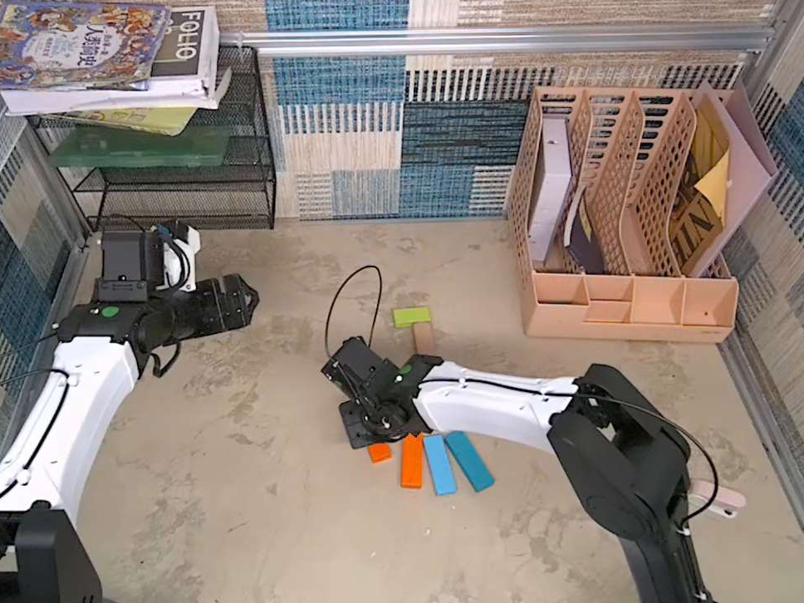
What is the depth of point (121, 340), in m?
0.573
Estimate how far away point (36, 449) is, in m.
0.473
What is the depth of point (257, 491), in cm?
90.8
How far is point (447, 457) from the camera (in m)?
0.917
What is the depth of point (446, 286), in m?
1.126
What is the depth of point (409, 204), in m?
1.251
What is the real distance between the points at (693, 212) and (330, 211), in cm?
63.9
